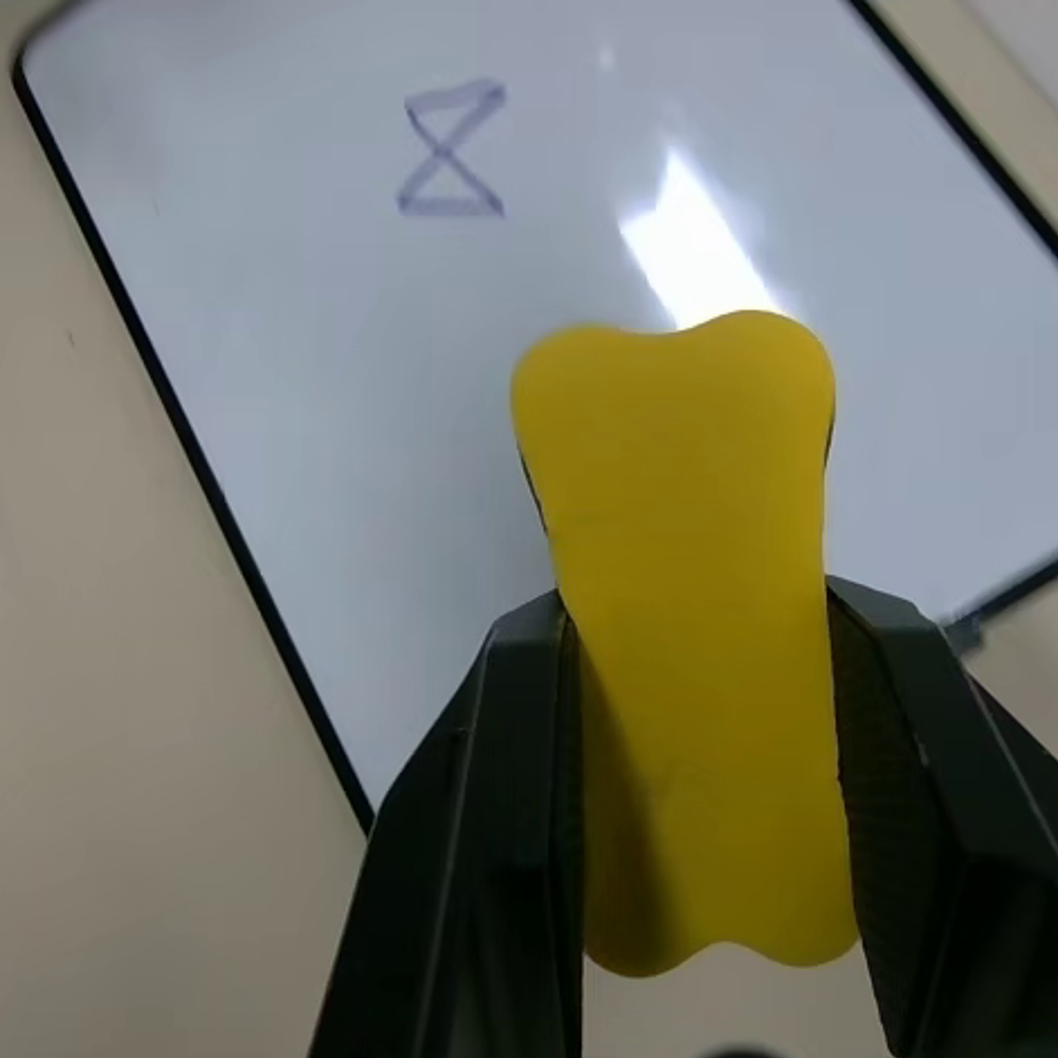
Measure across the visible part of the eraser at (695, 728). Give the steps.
Physical span ≈ 6.3 cm
Edges: (669, 334), (710, 943)
Span in the image = √((710 - 669)² + (943 - 334)²) = 610 px
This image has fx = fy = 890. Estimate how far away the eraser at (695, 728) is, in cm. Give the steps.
Depth = focal length × physical span / span in the image = 890 × 6.3 / 610 = 9.2 cm
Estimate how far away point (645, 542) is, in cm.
9.1
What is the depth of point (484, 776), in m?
0.066
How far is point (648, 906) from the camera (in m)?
0.088
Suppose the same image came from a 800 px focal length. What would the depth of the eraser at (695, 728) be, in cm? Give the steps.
Depth = focal length × physical span / span in the image = 800 × 6.3 / 610 = 8.3 cm
